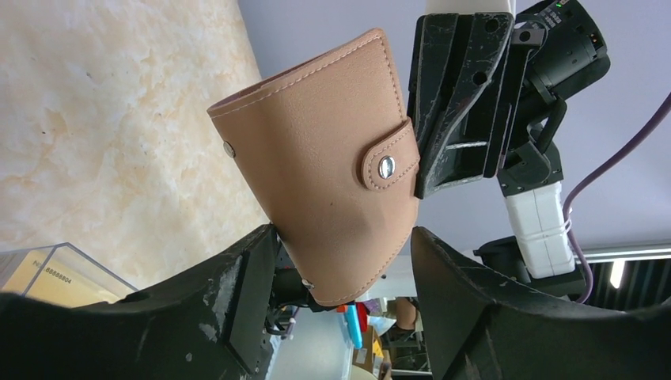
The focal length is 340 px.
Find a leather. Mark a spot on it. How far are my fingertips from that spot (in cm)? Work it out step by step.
Where the fingertips would meet: at (341, 234), depth: about 14.9 cm
Leather: at (311, 126), depth: about 12.2 cm
Forward = object depth - fingertip depth = 12.2 - 14.9 = -2.7 cm
Right of the fingertips: about -1.1 cm
Down from the fingertips: about -4.2 cm
Straight-line distance = sqrt(forward^2 + right^2 + down^2) = sqrt((-2.7)^2 + (-1.1)^2 + (-4.2)^2) = 5.1 cm
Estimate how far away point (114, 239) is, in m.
0.299
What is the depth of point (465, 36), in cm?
20.3
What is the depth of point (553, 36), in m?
0.257
